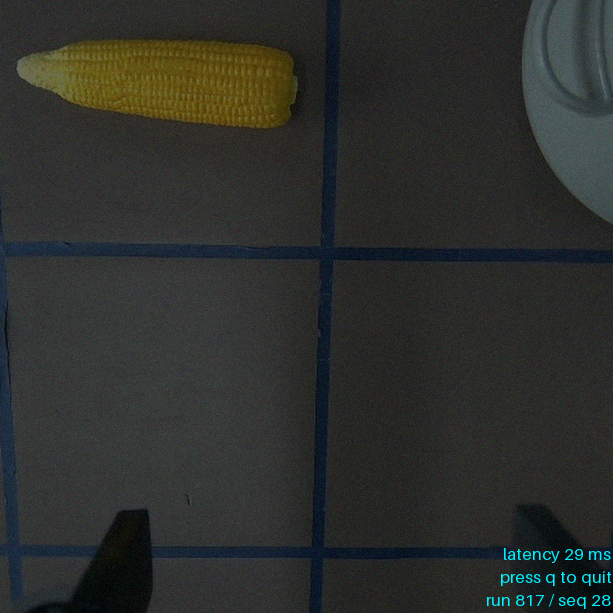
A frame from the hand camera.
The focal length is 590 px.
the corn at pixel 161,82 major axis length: 7.3 in
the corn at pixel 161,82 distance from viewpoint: 14.7 in
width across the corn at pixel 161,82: 1.9 in
